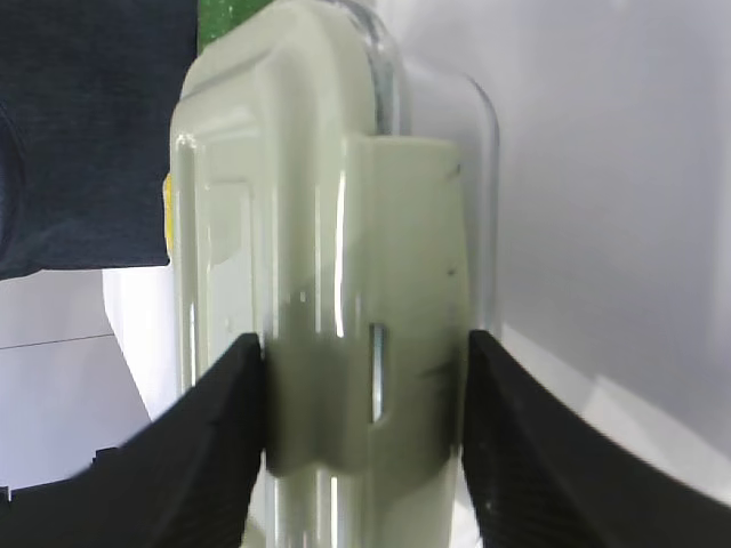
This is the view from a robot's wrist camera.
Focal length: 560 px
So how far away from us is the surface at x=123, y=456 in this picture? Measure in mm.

76 mm

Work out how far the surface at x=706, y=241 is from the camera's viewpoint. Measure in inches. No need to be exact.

4 in

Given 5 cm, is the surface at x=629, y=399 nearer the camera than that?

no

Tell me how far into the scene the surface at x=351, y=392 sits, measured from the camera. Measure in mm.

97 mm

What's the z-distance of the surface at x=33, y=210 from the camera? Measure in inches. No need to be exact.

13 in

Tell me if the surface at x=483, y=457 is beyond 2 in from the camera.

yes

